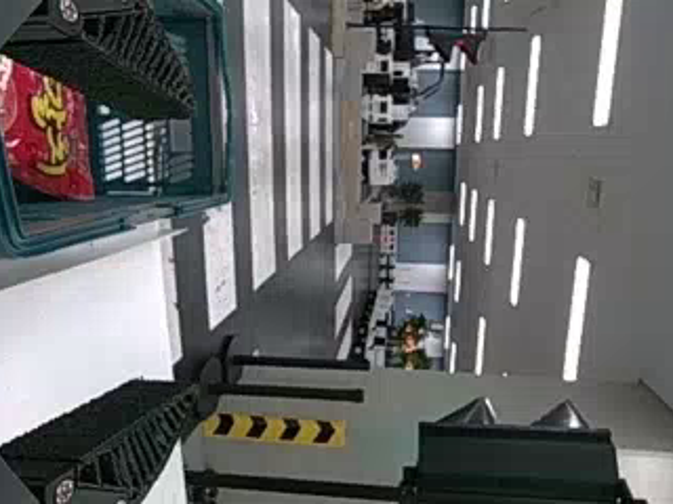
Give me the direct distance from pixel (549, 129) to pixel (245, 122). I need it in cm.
372.9 cm

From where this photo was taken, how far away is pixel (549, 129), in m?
5.090 m

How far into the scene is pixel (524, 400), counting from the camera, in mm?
2742 mm

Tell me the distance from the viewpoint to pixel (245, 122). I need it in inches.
119.7 in

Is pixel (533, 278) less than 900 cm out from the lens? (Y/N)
Y

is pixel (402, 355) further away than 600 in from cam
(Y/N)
N

